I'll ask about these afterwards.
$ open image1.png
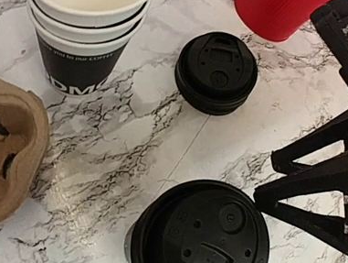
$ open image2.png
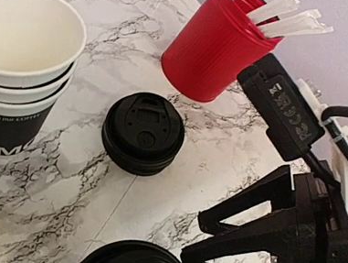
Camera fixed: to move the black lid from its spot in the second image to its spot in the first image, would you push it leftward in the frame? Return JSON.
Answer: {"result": "no"}
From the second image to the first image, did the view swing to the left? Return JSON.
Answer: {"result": "yes"}
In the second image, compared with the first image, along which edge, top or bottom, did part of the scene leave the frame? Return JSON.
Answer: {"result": "bottom"}
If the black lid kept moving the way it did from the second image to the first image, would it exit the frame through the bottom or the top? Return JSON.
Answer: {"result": "the top"}
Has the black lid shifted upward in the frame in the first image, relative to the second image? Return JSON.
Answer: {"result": "yes"}
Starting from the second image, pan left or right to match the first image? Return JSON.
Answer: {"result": "left"}
